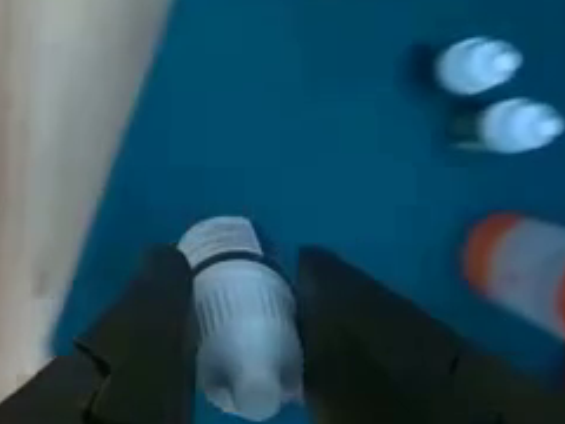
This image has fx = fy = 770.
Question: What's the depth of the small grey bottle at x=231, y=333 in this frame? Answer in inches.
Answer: Approximately 3.8 in.

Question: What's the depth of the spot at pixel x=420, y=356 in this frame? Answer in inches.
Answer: Approximately 3.0 in.

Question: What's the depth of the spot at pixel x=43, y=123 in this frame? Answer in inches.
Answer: Approximately 10.2 in.

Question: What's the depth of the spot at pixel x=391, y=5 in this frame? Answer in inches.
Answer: Approximately 11.2 in.

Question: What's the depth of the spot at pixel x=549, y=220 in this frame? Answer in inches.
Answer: Approximately 12.4 in.

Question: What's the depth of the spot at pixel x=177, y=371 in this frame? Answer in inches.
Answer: Approximately 3.0 in.

